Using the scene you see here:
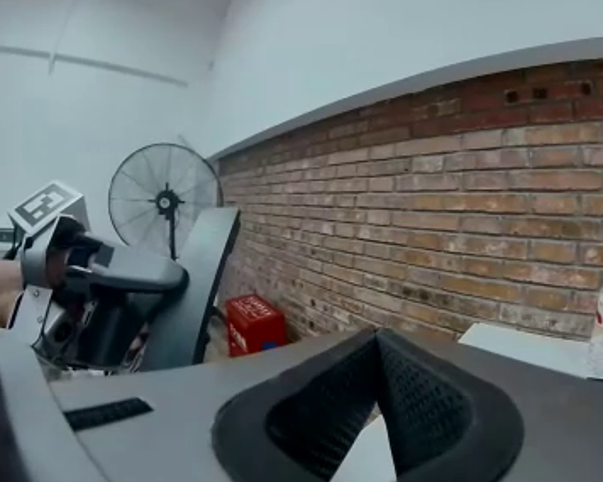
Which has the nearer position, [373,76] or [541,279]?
[541,279]

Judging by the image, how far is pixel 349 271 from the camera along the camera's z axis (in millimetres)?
1011

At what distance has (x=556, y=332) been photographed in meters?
0.416

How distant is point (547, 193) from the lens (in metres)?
0.416

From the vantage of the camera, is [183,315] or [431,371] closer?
[431,371]

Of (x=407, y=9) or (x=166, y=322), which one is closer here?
(x=166, y=322)

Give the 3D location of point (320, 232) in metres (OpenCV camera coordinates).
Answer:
(0.085, -0.037, 1.151)

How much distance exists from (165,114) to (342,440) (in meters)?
2.753

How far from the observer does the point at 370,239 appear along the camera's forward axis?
35.90 inches

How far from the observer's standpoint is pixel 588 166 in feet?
1.072

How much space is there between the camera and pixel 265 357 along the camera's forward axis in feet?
0.304

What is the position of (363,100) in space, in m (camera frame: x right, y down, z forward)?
(0.196, -0.488, 0.787)

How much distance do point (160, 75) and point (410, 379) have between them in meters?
2.923

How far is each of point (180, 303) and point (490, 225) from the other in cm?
68.1

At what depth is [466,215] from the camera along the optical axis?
0.602 m

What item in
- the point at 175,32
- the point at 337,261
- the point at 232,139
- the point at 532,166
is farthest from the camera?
the point at 175,32

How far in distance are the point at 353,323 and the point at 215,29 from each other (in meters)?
2.973

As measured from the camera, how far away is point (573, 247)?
0.377m

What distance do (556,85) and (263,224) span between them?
5.083 feet

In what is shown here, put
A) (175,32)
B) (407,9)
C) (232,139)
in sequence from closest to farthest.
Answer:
(407,9)
(232,139)
(175,32)

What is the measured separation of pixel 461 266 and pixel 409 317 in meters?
0.261

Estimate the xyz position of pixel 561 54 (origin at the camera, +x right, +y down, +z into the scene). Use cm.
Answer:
(54.6, -40.7, 27.8)

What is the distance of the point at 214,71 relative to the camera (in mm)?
2210
